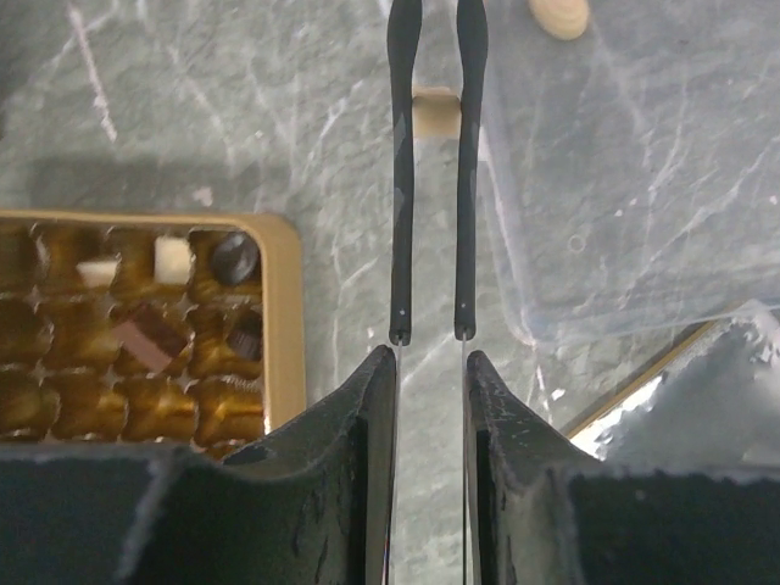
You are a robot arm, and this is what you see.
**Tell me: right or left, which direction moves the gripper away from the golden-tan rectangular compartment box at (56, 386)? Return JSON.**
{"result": "right"}

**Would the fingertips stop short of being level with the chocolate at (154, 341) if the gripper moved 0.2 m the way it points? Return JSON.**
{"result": false}

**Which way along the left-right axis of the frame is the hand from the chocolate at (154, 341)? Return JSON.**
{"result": "right"}

